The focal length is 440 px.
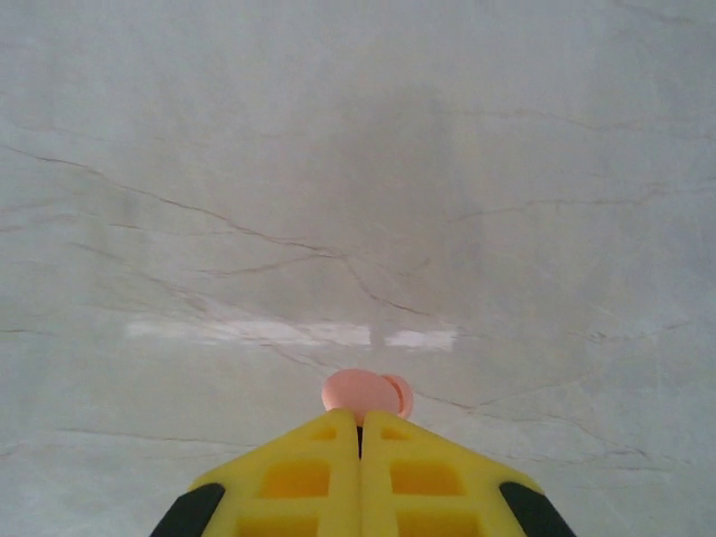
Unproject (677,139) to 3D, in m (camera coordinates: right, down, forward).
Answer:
(0.082, -0.033, 0.110)

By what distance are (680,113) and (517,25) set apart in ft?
0.153

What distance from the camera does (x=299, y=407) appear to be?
5.64 inches

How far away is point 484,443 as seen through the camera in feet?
0.464

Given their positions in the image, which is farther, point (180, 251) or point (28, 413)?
point (28, 413)

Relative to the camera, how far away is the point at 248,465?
0.223 ft

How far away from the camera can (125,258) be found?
13.3 centimetres

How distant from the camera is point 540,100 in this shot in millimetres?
110

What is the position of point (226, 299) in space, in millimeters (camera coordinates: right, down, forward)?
(-39, 9, 134)

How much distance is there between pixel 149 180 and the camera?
0.411 ft

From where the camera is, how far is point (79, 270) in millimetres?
136

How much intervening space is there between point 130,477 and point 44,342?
0.188ft

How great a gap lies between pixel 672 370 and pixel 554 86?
0.294ft

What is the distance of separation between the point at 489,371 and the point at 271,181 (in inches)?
3.38

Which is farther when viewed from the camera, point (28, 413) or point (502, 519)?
point (28, 413)

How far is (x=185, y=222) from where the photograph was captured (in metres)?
0.128

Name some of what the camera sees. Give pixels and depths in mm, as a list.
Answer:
- marbled table (337, 168): 120 mm

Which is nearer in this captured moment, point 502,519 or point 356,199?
point 502,519
